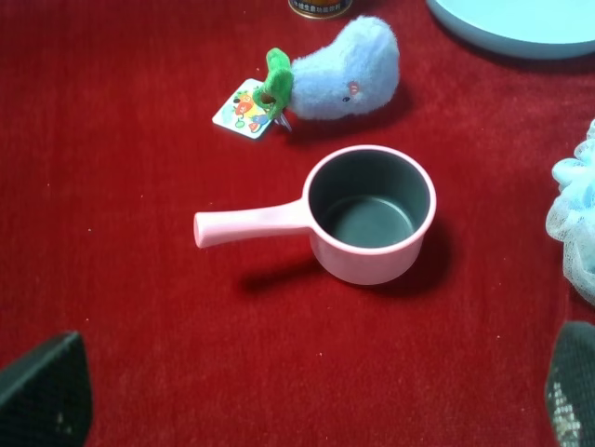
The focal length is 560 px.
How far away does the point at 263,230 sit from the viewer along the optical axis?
1.173 feet

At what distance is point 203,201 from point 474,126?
232 mm

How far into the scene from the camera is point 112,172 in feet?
1.514

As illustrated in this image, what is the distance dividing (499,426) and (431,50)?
333 millimetres

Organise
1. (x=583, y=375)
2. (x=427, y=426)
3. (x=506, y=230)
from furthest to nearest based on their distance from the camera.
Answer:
(x=506, y=230) > (x=427, y=426) > (x=583, y=375)

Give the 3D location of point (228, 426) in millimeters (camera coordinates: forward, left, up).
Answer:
(350, 42, -127)

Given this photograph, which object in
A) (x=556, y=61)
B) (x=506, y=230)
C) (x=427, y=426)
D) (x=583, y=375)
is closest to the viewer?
(x=583, y=375)

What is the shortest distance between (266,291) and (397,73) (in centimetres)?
20.7

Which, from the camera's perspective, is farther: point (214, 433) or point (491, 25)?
point (491, 25)

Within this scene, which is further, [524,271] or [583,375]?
[524,271]

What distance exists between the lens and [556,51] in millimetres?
490

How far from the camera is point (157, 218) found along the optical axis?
1.429 ft

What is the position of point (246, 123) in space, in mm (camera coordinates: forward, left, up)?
(481, 42, 83)

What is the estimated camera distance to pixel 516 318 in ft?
1.246

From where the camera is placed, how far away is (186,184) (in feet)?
1.483

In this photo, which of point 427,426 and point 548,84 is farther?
point 548,84

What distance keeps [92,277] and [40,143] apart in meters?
0.146

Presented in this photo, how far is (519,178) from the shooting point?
442 millimetres

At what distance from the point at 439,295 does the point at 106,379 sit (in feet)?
0.749

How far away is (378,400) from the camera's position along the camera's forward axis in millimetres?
355

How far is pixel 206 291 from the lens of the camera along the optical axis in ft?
1.313

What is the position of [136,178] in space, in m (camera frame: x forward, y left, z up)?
(0.458, 0.129, 0.034)

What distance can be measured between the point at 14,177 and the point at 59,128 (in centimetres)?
5.8
